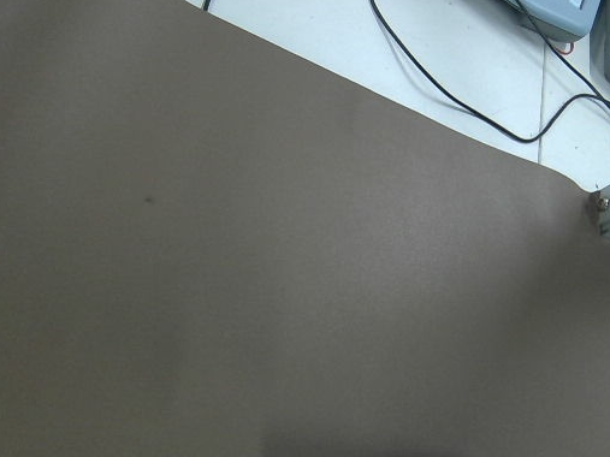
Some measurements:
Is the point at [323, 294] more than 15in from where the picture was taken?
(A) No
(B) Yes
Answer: (A)
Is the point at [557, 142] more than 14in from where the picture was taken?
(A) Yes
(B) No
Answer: (A)
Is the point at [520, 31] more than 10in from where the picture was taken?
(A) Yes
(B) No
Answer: (A)
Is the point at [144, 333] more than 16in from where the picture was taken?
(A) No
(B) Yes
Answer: (A)
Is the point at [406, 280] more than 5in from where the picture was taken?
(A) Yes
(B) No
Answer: (A)
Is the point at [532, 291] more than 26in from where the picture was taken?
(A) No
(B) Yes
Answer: (A)
